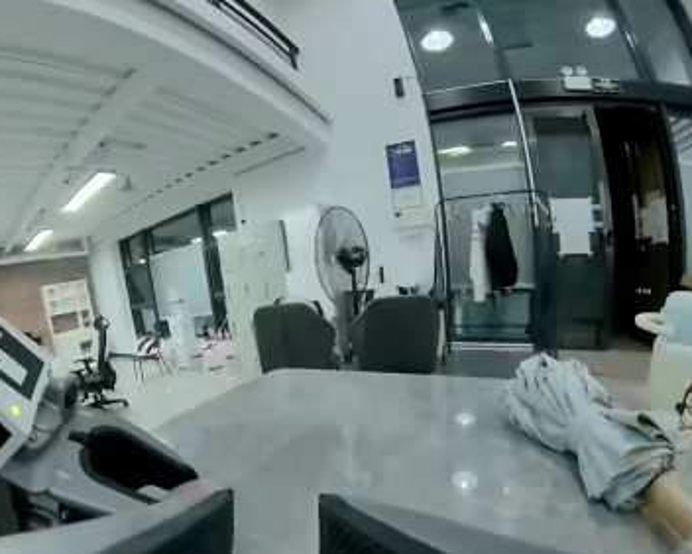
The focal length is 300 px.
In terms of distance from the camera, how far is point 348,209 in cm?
323.5

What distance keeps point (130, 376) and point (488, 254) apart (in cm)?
502.9

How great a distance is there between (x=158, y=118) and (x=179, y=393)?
2.933 metres

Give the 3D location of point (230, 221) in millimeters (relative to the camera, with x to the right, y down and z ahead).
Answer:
(-1621, -863, 4139)

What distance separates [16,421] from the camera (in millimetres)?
70

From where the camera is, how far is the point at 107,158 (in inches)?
100.98

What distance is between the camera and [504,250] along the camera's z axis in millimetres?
2681

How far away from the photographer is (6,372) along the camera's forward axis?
0.084 m

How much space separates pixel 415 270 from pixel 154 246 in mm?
4163

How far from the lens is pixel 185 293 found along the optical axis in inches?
169.09

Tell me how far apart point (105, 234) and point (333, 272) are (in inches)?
169.18

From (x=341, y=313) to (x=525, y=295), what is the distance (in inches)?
78.48

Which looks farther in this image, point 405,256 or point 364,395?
point 405,256

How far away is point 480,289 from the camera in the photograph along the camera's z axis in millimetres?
2690

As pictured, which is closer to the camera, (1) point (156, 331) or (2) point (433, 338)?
(2) point (433, 338)

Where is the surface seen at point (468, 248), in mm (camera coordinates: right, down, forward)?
(1224, -307, 3038)

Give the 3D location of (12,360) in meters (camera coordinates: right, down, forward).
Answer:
(-0.182, 0.035, 0.095)

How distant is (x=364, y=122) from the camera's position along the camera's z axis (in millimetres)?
3123

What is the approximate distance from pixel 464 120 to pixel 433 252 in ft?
4.813

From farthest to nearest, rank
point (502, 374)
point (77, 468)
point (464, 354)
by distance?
point (464, 354) > point (502, 374) > point (77, 468)

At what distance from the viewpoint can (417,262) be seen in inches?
120.05

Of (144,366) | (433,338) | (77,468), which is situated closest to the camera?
(77,468)

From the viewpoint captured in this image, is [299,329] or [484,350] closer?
[299,329]
